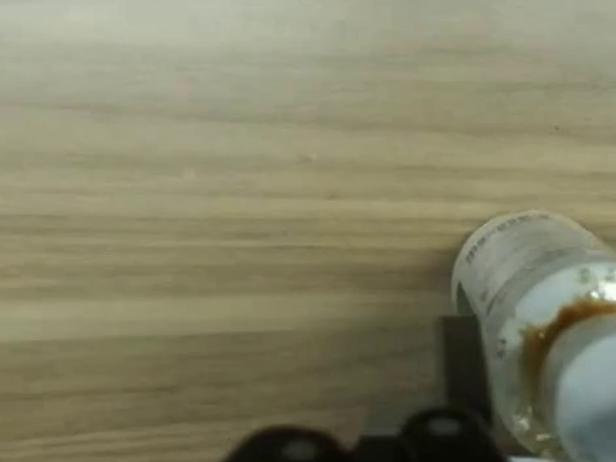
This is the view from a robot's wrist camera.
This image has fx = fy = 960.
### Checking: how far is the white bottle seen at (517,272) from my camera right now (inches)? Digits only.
7.6

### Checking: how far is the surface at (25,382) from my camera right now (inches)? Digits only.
10.4

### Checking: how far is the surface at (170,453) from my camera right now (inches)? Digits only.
10.5

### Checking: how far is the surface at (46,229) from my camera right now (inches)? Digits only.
10.2

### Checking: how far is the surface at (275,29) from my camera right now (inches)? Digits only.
9.7

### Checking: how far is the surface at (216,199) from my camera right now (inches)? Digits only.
10.0

